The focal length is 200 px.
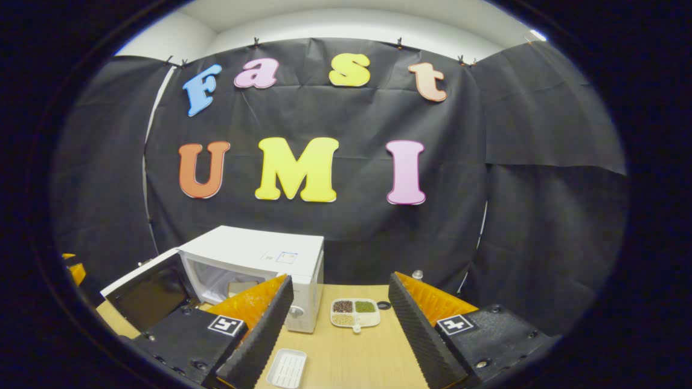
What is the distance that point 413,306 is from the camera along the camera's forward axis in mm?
90

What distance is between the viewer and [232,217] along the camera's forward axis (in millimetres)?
798

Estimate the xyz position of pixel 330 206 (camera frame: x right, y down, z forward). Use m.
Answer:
(-0.066, 0.060, 0.826)

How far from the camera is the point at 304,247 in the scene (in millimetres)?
571

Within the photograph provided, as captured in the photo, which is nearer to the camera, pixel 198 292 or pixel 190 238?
pixel 198 292

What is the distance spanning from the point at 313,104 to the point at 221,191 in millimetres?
634

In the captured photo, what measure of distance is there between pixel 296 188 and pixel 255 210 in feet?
0.735

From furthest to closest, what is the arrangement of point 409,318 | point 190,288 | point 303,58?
point 303,58 > point 190,288 > point 409,318

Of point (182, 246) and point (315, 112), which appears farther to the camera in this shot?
point (315, 112)

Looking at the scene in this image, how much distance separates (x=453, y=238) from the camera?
2.716 ft

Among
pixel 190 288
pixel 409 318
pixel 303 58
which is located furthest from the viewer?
pixel 303 58

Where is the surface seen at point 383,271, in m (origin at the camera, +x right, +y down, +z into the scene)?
(0.187, 0.418, 0.853)

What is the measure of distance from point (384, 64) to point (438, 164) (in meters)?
0.643

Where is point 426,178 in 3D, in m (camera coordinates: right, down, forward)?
(0.362, -0.083, 0.814)

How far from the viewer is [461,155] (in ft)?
2.604

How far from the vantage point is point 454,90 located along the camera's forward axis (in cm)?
75.4

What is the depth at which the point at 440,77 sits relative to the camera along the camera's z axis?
0.765 metres

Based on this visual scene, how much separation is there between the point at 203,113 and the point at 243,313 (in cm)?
108.7

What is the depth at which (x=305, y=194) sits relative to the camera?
0.824 meters

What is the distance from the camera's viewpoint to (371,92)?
0.786 meters

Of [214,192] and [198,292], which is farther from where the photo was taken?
[214,192]

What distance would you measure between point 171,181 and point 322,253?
94.1 cm

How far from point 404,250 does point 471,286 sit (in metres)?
0.503
